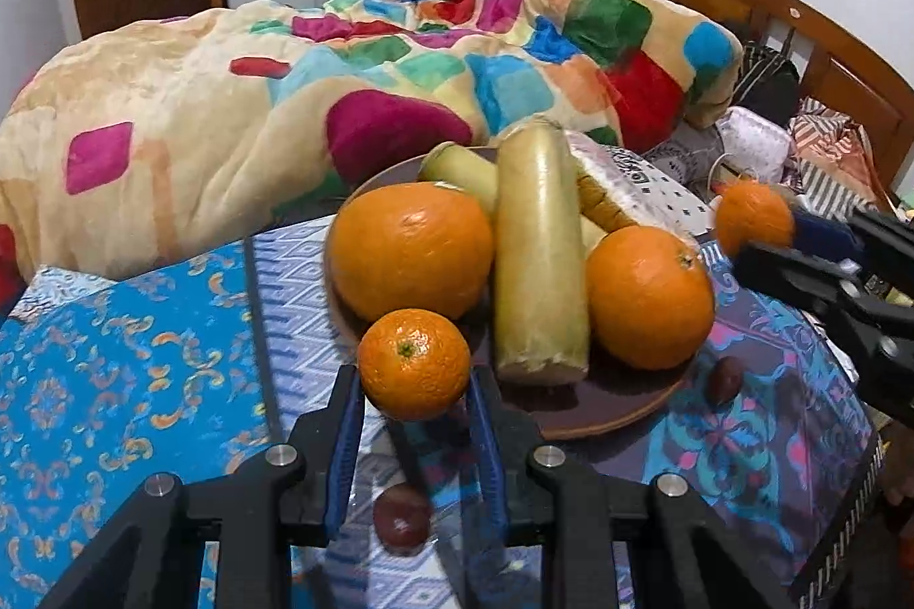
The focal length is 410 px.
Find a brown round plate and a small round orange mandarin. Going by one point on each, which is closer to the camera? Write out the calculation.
Brown round plate: at (611, 412), depth ≈ 13.7 cm
Small round orange mandarin: at (414, 363), depth ≈ 10.7 cm
Comparison: 10.7 < 13.7
Answer: small round orange mandarin
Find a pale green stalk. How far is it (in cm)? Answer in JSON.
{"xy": [540, 271], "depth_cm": 14.2}
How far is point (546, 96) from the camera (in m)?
0.483
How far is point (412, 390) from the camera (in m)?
0.106
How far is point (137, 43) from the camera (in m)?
0.484
